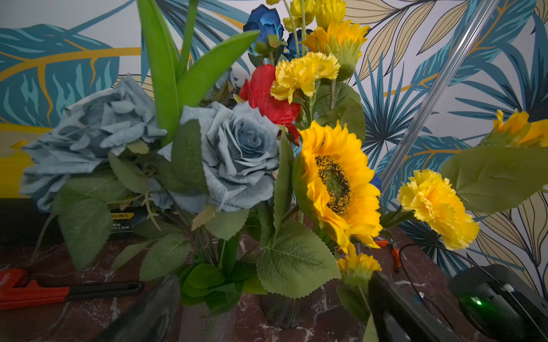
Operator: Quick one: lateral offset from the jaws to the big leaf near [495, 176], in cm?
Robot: right: 22.8
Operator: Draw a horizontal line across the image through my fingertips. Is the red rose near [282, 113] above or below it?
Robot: above
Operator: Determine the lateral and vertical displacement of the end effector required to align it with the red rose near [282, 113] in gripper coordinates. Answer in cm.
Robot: right: 1.0, up: 4.5
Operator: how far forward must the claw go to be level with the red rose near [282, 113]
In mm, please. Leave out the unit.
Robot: 154
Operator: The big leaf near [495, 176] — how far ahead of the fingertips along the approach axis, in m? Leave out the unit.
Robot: 0.110
